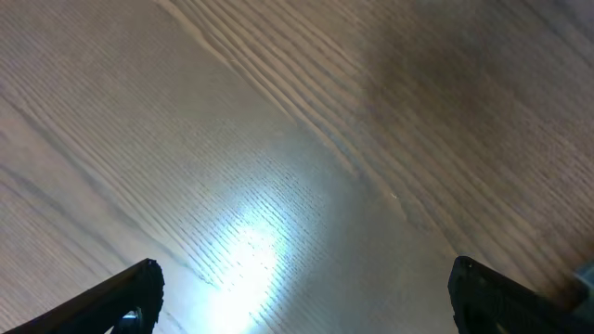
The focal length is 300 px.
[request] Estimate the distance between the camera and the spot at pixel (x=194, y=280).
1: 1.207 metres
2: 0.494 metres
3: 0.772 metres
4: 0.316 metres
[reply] 4: 0.316 metres
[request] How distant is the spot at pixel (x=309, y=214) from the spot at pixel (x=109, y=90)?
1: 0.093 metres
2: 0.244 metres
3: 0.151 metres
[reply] 2: 0.244 metres
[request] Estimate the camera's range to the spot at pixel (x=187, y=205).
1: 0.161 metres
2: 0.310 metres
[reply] 2: 0.310 metres
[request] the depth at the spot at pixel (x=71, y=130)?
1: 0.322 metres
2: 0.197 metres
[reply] 1: 0.322 metres
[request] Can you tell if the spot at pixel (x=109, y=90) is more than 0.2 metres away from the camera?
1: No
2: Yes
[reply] 2: Yes
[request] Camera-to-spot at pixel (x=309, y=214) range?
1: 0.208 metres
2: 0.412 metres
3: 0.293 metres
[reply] 3: 0.293 metres
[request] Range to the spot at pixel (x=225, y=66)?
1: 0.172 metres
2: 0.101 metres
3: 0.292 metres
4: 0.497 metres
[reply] 3: 0.292 metres
